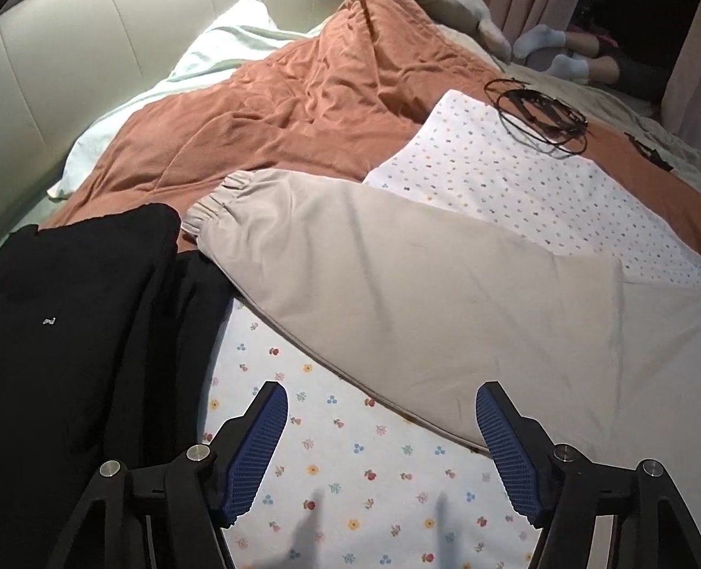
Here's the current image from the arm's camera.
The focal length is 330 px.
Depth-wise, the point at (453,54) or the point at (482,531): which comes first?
The point at (482,531).
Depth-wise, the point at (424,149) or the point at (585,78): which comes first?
The point at (424,149).
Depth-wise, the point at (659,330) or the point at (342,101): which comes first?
The point at (659,330).
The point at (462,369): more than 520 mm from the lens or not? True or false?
False.
